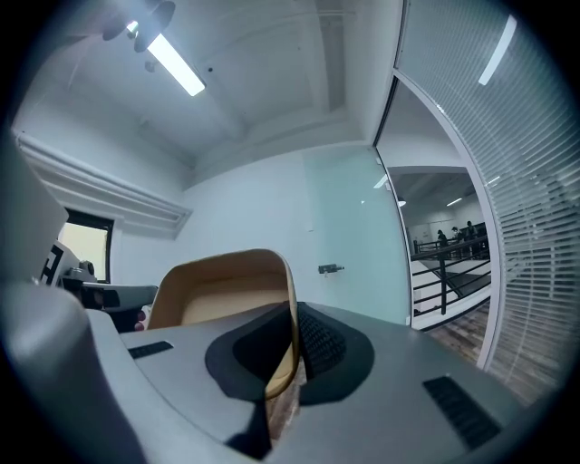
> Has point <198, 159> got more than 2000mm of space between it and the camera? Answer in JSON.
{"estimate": true}
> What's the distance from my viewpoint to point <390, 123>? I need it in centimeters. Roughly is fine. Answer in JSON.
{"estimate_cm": 178}
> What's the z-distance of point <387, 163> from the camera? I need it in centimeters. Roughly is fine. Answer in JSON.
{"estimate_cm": 172}
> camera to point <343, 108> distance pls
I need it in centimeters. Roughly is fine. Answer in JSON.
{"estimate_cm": 205}
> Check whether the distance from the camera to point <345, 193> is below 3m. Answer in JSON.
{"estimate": true}
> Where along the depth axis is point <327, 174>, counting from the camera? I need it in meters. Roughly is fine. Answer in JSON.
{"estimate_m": 1.61}
